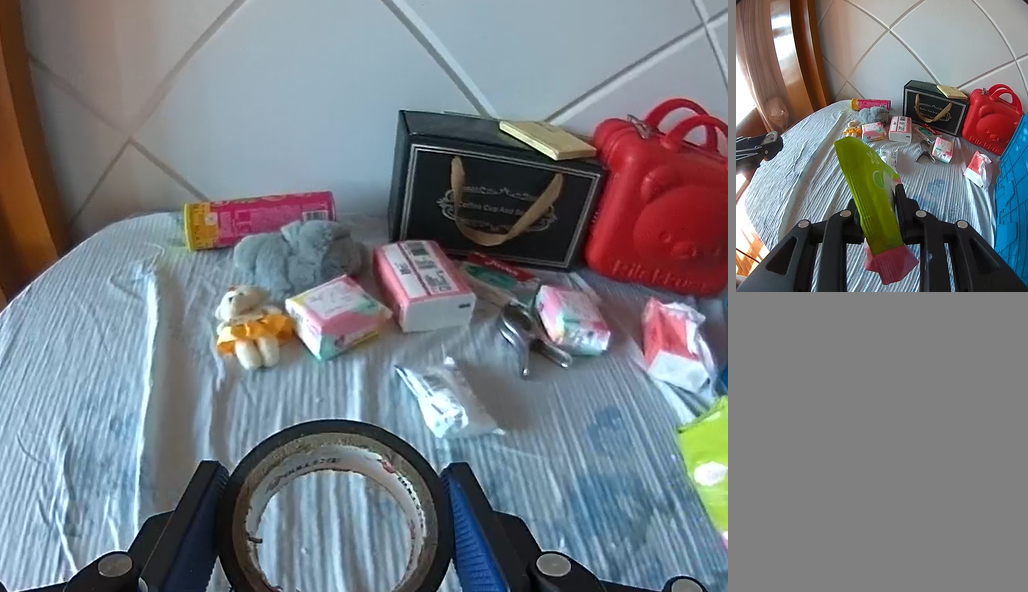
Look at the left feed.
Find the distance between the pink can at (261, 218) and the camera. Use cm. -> 63.0 centimetres
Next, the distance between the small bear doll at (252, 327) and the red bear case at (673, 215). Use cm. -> 57.6 centimetres
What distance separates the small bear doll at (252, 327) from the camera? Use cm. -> 49.9 centimetres
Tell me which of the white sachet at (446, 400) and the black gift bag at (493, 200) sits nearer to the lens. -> the white sachet
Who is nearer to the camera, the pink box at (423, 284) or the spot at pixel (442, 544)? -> the spot at pixel (442, 544)
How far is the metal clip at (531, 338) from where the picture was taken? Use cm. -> 53.6 centimetres
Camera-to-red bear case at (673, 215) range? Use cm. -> 56.0 centimetres
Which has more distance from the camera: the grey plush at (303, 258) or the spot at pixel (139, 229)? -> the spot at pixel (139, 229)
